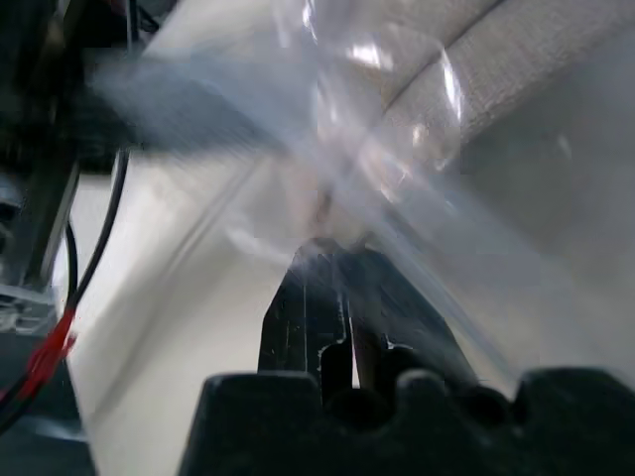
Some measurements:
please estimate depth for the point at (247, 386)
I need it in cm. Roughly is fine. Its depth is about 6 centimetres.
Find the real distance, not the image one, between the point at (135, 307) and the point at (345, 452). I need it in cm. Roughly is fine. The distance is about 25 centimetres.
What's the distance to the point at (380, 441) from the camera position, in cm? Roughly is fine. That's 5 centimetres.
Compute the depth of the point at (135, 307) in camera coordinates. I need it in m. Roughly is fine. It's about 0.26 metres away.
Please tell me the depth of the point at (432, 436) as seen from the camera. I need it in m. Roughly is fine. Maybe 0.05 metres.
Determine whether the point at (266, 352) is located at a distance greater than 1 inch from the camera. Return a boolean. true
